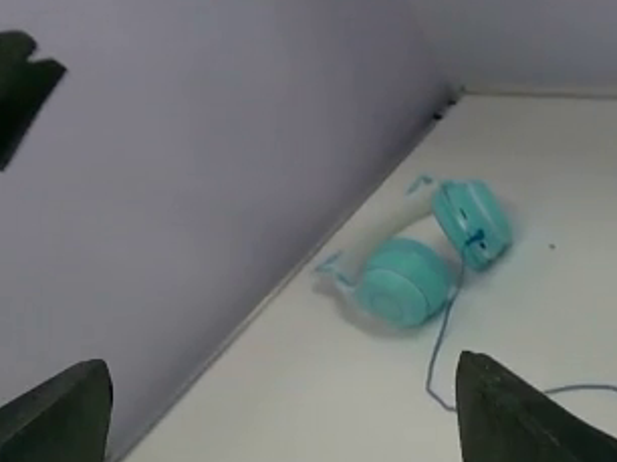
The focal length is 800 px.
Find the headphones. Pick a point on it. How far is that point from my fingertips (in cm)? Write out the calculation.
Where the fingertips would meet: at (282, 373), depth ≈ 14.9 cm
Headphones: at (398, 279), depth ≈ 70.5 cm
Forward = object depth − fingertip depth = 70.5 − 14.9 = 55.6 cm
Right of the fingertips ≈ 8.3 cm
Down from the fingertips ≈ -1.1 cm
Total distance = √(forward² + right² + down²) = √(55.6² + 8.3² + (-1.1)²) = 56.2 cm
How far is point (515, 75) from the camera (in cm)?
95.1
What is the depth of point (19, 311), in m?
0.821
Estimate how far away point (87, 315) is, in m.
0.861
